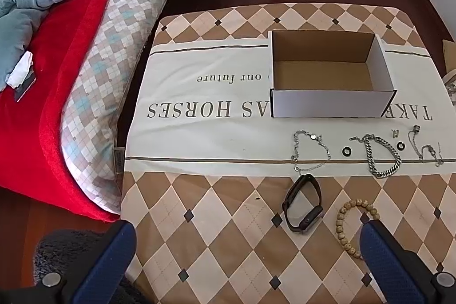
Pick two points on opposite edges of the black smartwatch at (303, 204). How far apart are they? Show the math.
True size ≈ 5.3 cm
Edge pixels: (289, 189), (316, 218)
Size in pixels = sqrt((316 - 289)^2 + (218 - 189)^2) = 40 px
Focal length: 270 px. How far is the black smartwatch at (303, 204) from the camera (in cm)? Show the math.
Depth = focal length * true size / size in pixels = 270 * 5.3 / 40 = 35.8 cm
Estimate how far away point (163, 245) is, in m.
0.342
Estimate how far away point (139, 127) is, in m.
0.430
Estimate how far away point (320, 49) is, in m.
0.429
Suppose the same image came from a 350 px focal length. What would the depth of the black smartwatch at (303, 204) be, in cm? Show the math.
Depth = focal length * true size / size in pixels = 350 * 5.3 / 40 = 46.4 cm
